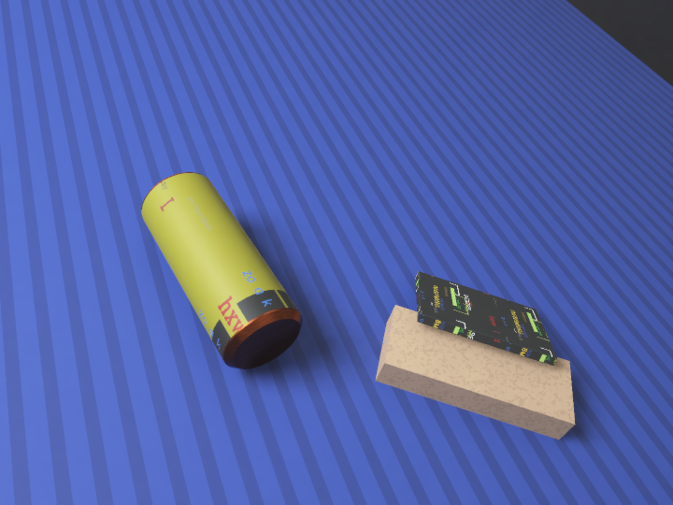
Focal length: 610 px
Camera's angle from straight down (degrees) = 46
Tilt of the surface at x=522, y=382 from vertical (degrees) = 90
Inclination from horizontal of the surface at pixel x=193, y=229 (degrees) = 28
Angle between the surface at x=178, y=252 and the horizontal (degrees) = 64
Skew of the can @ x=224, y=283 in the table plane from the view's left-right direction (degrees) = 57
